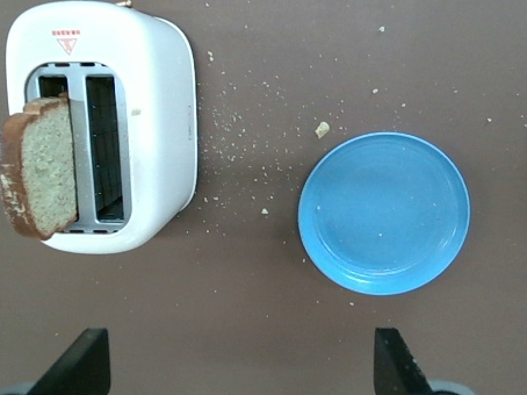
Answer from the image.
If I poke the blue plate at 385,200 on its left side, will it slide toward the centre of the photo? no
To bring the white toaster at 122,63 to the middle of the view, should the viewport pan right or left? left
